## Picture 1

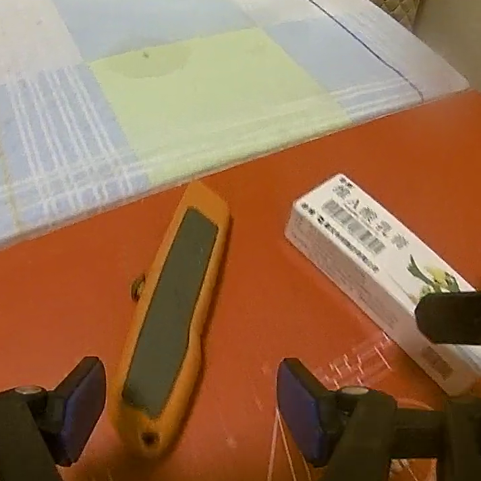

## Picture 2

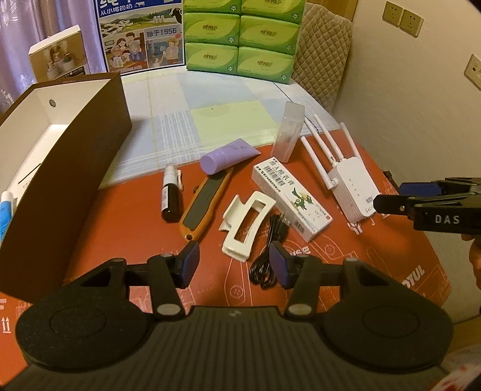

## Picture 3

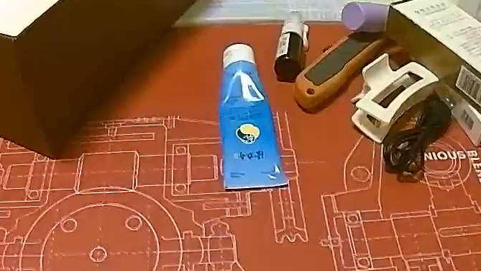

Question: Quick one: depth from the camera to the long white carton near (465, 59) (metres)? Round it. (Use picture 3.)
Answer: 0.42 metres

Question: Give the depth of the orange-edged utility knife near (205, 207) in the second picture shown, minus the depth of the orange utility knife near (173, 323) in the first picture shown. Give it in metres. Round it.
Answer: 0.06 metres

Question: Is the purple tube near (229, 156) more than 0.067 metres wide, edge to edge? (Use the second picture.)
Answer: no

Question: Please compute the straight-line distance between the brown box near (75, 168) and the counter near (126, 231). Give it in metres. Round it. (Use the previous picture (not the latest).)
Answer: 0.11 metres

